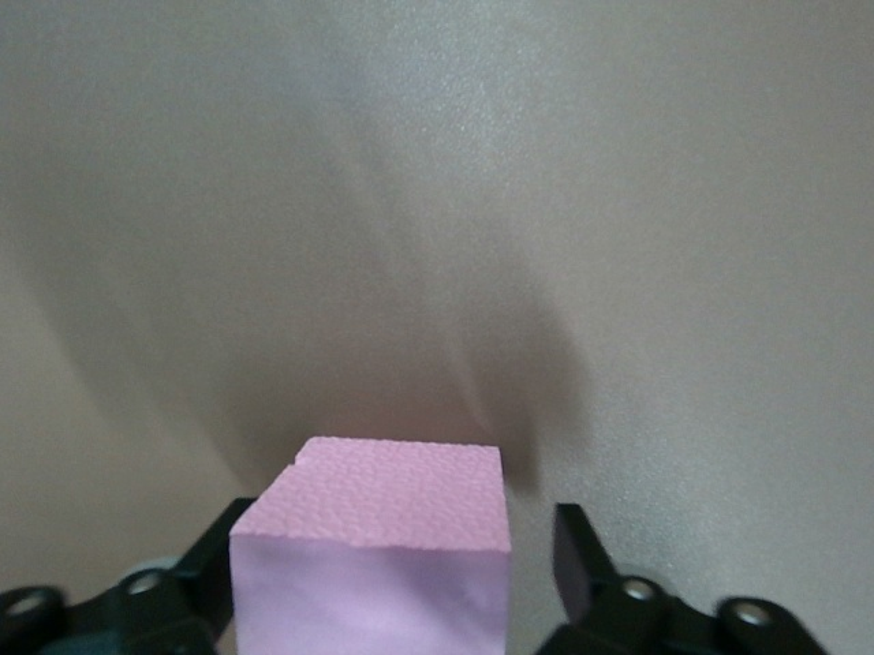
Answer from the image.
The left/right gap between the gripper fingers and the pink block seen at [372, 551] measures 4 millimeters to the left.
